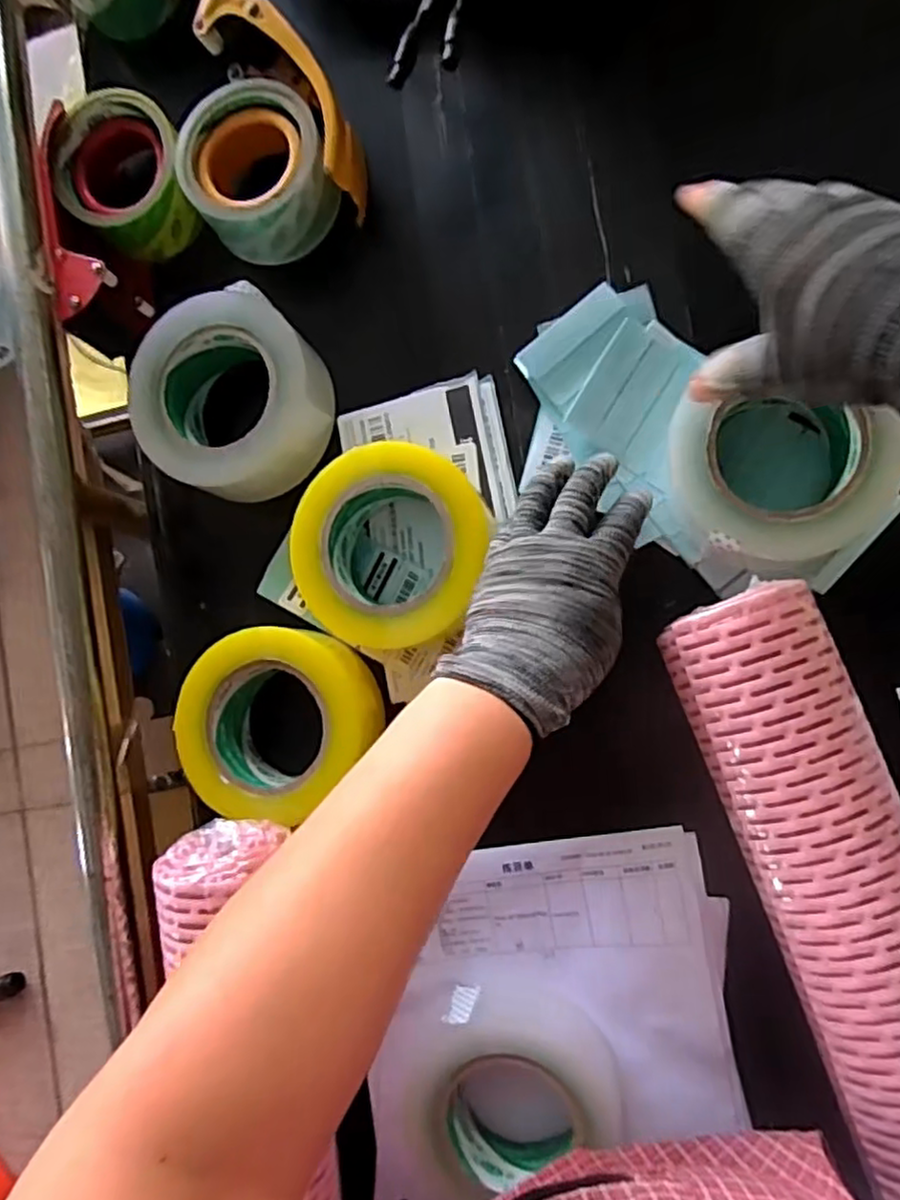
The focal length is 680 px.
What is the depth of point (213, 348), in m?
0.42
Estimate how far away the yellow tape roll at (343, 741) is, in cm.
44.1
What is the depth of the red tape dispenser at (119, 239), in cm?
46.5
